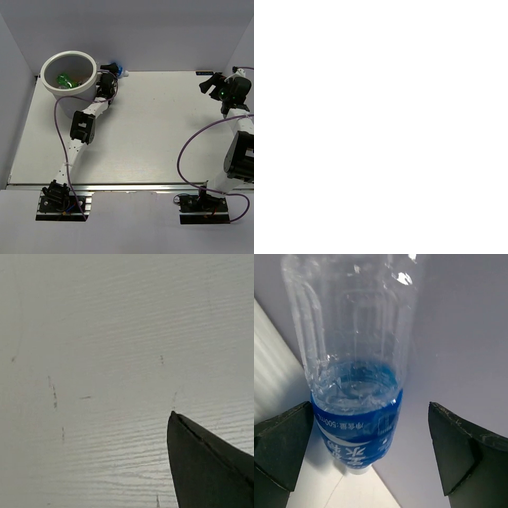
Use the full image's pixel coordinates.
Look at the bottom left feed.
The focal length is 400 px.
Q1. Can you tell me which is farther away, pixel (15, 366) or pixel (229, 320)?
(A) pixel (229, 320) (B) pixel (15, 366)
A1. (B) pixel (15, 366)

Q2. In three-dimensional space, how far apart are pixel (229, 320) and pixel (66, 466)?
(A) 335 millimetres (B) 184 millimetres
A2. (B) 184 millimetres

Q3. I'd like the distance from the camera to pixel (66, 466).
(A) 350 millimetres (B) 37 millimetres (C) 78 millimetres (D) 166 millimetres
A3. (A) 350 millimetres

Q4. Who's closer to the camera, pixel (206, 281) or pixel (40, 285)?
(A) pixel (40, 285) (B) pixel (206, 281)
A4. (B) pixel (206, 281)

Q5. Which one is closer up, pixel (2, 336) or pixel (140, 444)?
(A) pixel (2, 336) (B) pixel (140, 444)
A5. (B) pixel (140, 444)

